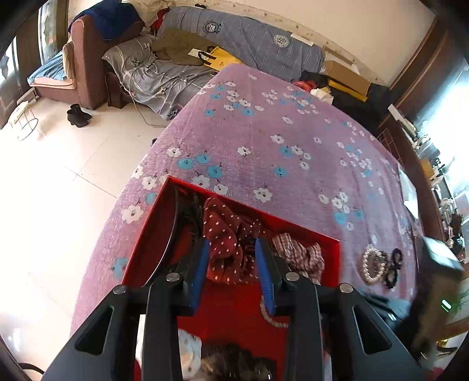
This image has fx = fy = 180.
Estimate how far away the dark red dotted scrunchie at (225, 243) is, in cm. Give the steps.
Physical span ≈ 6.2 cm
Edges: (224, 283), (234, 212)
Apparent span = √((234 - 224)² + (283 - 212)²) = 72 px
Distance from the camera = focal length × physical span / apparent span = 180 × 6.2 / 72 = 15.5 cm
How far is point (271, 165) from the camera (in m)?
0.284
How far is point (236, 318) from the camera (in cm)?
16.1
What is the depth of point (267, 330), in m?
0.162
